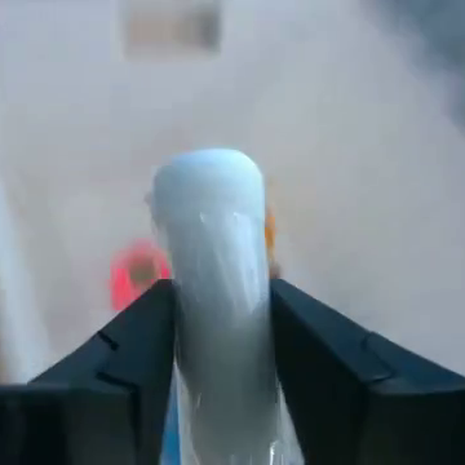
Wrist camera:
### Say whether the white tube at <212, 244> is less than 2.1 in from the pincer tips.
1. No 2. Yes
2

